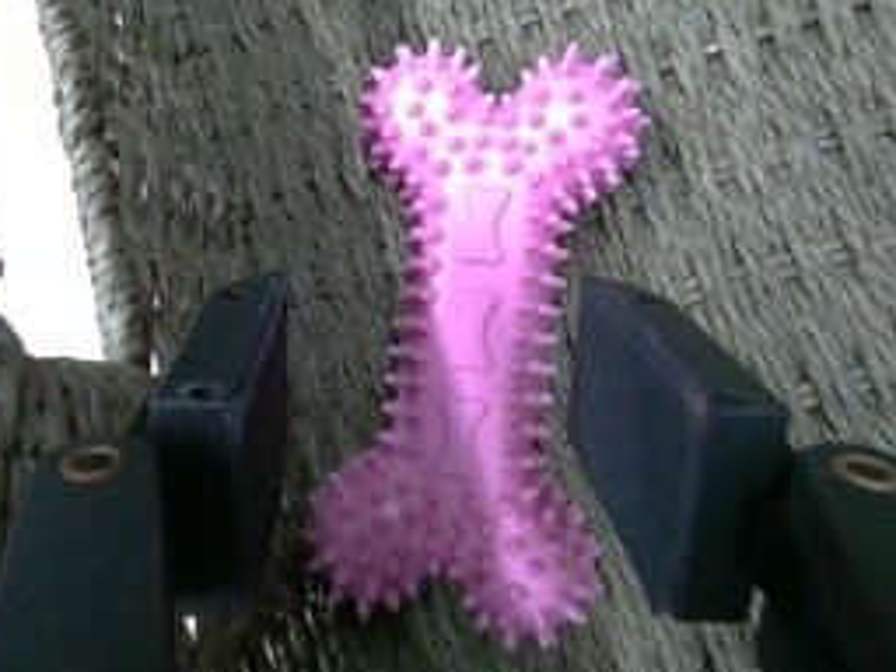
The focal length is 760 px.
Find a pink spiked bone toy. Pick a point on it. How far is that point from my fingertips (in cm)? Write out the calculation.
Where the fingertips would meet: pixel (416, 320), depth ~ 11.2 cm
Pink spiked bone toy: pixel (446, 505), depth ~ 14.5 cm
Forward = object depth - fingertip depth = 14.5 - 11.2 = 3.3 cm
Right of the fingertips ~ 0.8 cm
Down from the fingertips ~ 3.7 cm
Total distance = sqrt(forward**2 + right**2 + down**2) = sqrt(3.3**2 + 0.8**2 + 3.7**2) = 5.0 cm
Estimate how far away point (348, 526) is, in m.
0.145
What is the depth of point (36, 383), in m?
0.075
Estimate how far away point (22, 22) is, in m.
0.216
